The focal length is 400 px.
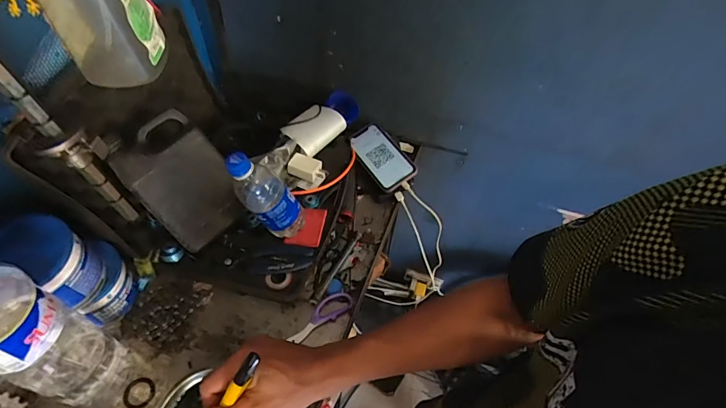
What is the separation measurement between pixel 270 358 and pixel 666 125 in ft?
2.254

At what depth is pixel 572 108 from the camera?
672 mm

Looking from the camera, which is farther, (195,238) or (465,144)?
(465,144)

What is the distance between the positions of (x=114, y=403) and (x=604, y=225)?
64.6 cm

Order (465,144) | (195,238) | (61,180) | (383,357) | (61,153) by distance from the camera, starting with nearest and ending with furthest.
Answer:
1. (383,357)
2. (61,153)
3. (61,180)
4. (195,238)
5. (465,144)

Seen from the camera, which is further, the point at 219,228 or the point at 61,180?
the point at 219,228

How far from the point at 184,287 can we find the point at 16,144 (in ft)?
0.970

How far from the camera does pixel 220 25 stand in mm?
768

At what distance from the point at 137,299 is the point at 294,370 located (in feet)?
1.206

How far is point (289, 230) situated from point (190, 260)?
0.167 m

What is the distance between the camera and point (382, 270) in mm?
1093

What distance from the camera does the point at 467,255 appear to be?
1.071m

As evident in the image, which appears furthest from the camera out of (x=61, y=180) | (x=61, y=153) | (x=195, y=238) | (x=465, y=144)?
(x=465, y=144)

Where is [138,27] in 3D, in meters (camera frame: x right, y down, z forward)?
(-0.157, -0.123, 0.281)

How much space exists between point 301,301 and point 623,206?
1.577ft

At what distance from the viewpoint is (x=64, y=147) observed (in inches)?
18.44

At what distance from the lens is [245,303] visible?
64.3 cm

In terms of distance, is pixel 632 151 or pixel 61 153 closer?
pixel 61 153

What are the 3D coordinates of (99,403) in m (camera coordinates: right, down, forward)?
(-0.356, 0.270, 0.544)

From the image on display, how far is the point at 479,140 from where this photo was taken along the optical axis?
2.597 ft

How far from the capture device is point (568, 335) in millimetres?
288

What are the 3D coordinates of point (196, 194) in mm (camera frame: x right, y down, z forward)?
(-245, -13, 589)

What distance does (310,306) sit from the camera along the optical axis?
642 mm
